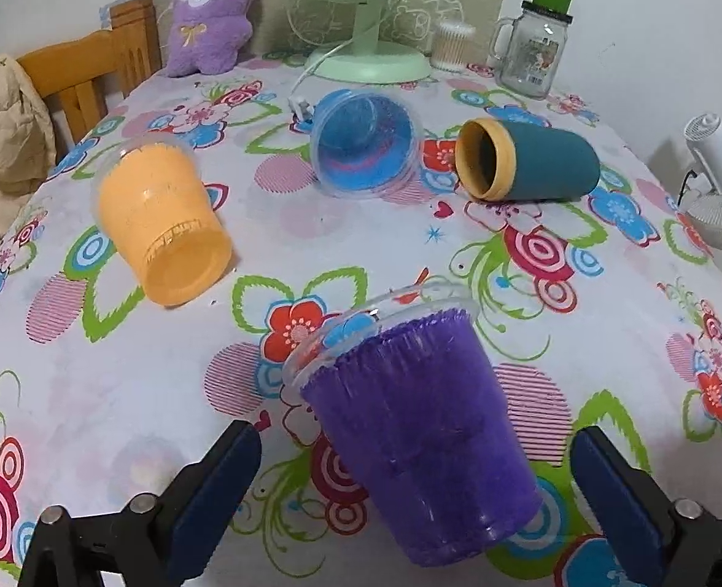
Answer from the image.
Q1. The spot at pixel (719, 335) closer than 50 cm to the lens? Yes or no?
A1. yes

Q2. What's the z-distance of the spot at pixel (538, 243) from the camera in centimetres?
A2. 24.2 cm

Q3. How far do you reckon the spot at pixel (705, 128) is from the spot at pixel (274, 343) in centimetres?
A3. 77.4 cm

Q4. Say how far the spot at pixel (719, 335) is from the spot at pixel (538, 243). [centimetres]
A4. 17.7 cm

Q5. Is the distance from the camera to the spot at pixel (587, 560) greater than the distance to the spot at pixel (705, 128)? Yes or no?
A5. no

